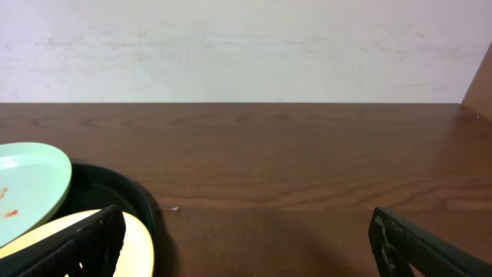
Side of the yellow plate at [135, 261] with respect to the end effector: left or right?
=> Left
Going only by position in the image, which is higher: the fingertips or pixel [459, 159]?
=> Pixel [459, 159]
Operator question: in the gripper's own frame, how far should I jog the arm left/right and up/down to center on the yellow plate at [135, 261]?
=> 10.1 centimetres left, 12.9 centimetres down
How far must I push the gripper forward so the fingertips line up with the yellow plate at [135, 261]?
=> Approx. 8.9 centimetres
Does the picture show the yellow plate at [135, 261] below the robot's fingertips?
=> Yes
